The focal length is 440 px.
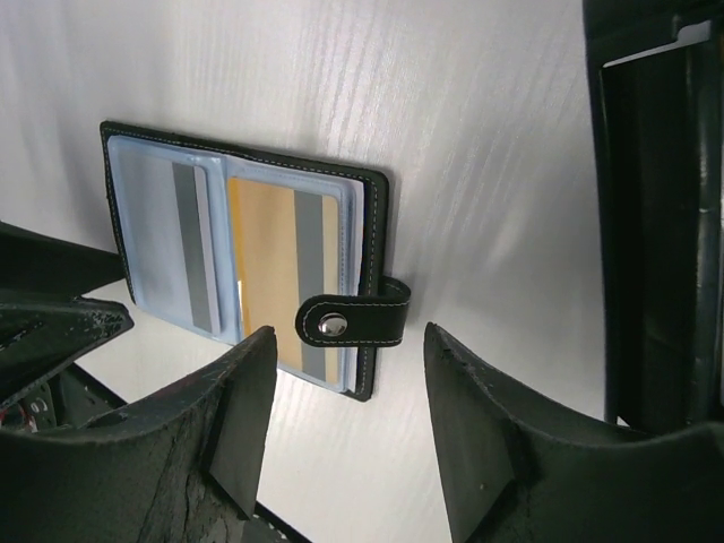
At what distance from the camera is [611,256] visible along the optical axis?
10.2 centimetres

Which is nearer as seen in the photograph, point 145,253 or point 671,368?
point 671,368

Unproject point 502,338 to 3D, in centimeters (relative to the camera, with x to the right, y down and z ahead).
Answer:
(5.0, 2.3, 15.8)

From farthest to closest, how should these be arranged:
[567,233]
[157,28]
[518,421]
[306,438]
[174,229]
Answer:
[306,438] → [174,229] → [157,28] → [567,233] → [518,421]

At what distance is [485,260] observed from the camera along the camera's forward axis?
151 millimetres

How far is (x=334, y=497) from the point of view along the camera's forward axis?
243 millimetres

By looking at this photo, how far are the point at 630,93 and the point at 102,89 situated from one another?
0.223 metres

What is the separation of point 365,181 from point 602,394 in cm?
10.8

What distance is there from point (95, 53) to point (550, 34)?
19.8 cm

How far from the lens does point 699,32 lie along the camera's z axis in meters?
0.072

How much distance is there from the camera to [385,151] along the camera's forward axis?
153 millimetres

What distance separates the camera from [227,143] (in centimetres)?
18.5

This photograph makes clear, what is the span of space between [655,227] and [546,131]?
48 millimetres

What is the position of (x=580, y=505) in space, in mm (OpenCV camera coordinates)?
(27, 28, 54)

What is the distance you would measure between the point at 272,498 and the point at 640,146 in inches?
10.74

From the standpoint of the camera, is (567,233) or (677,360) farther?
(567,233)

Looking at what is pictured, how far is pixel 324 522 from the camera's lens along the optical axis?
25.7 cm

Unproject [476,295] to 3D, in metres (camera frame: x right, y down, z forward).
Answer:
(0.041, 0.007, 0.157)

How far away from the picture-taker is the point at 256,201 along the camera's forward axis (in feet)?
0.579

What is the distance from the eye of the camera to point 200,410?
0.264 ft

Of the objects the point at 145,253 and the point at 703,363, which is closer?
the point at 703,363

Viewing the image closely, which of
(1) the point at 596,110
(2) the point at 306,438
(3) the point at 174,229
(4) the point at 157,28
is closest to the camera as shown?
(1) the point at 596,110

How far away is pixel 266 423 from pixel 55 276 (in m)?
0.177
